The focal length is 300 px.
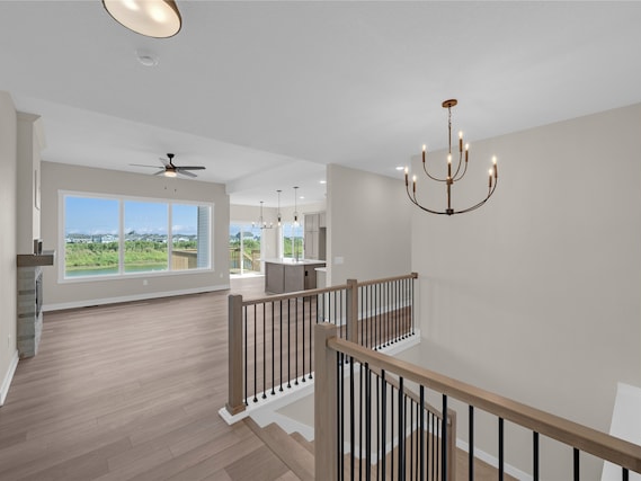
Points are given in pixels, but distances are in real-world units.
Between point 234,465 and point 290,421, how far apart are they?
1.03 meters

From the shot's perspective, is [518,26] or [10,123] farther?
[10,123]

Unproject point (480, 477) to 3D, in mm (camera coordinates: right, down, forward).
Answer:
(1804, 2687, 3504)

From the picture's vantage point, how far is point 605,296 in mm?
3067

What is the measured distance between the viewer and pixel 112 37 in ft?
5.68

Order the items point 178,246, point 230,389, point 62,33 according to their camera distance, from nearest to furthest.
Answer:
point 62,33 → point 230,389 → point 178,246

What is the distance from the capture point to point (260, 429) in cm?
230

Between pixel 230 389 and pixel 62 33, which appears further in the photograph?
pixel 230 389

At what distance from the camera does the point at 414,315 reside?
15.0 ft

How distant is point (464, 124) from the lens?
10.7 feet

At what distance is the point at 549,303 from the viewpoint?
3.38m

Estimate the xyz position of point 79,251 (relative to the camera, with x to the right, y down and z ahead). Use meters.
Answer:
(-4.85, 0.23, 5.78)

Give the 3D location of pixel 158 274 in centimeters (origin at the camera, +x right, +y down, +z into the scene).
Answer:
(-373, 78, 669)

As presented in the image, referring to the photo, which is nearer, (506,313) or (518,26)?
(518,26)

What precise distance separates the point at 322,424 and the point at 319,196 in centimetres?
765

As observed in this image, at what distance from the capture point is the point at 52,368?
309cm

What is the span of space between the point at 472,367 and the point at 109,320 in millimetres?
5569

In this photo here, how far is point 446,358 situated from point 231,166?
16.3ft

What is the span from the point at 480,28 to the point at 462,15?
0.19m

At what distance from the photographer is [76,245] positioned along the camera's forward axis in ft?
18.8

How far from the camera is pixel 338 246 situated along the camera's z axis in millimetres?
5015

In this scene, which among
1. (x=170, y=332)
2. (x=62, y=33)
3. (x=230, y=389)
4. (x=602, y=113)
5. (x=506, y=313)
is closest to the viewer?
(x=62, y=33)

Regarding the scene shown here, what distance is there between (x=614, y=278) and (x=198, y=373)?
4.23 metres
